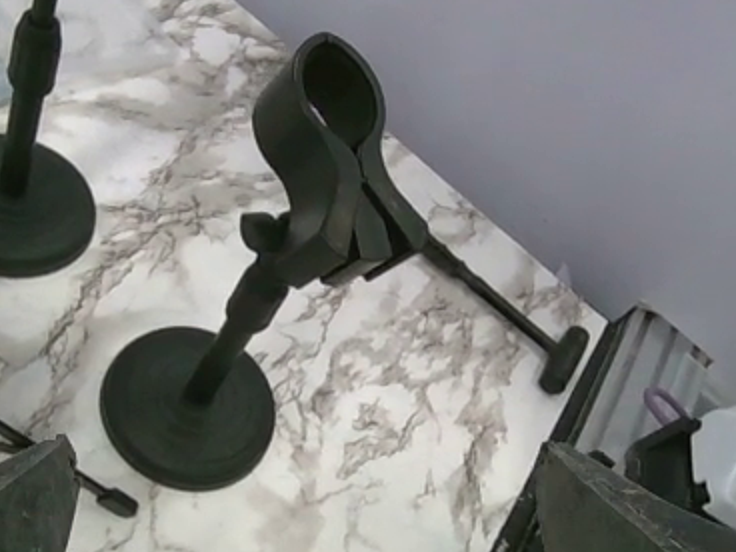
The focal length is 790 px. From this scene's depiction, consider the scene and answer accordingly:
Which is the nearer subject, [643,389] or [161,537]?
[161,537]

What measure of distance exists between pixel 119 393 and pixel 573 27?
47.2 centimetres

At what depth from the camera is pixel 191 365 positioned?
1.593 ft

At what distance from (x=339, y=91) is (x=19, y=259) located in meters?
0.256

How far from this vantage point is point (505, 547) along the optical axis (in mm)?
537

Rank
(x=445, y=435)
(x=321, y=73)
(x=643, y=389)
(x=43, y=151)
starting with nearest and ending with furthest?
(x=321, y=73)
(x=43, y=151)
(x=445, y=435)
(x=643, y=389)

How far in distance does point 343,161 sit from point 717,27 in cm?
44.2

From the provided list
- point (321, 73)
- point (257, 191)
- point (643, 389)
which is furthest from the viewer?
point (643, 389)

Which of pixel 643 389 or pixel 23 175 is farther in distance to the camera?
pixel 643 389

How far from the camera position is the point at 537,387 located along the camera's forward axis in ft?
2.121

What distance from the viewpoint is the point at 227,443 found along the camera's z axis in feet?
1.532

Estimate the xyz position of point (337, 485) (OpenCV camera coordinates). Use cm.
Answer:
(-2.0, 13.7, 50.2)

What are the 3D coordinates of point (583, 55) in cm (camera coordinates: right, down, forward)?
(17.9, -18.2, 68.3)

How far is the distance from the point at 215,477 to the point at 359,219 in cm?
21.8

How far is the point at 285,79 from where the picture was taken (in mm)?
324

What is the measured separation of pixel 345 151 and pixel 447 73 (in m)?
0.459

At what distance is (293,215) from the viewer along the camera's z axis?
0.336 meters

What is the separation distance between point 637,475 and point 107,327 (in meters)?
0.346

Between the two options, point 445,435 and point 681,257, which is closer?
point 445,435

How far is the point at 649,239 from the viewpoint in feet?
2.428

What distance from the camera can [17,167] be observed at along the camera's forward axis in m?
0.480

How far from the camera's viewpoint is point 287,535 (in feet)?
1.526

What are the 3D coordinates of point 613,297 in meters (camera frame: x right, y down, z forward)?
(0.243, 0.022, 0.789)
